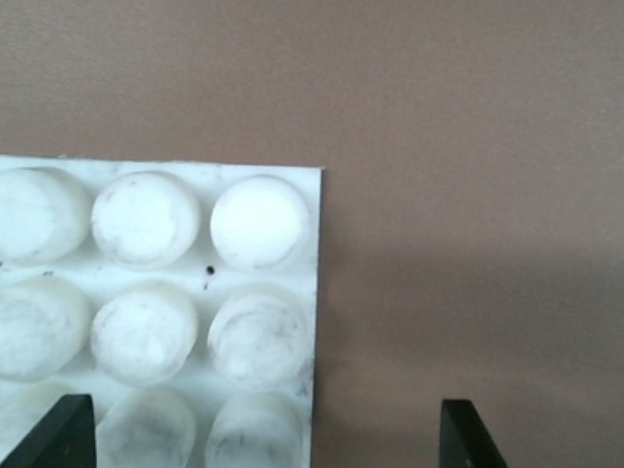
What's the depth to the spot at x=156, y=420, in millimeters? 171 millimeters
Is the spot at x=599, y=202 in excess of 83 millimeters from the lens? yes
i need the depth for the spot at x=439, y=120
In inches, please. 7.1 inches
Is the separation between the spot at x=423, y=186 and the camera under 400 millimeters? yes
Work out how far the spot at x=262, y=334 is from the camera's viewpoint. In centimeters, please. 16.6 centimeters
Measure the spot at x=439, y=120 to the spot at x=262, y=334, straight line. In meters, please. 0.082 meters
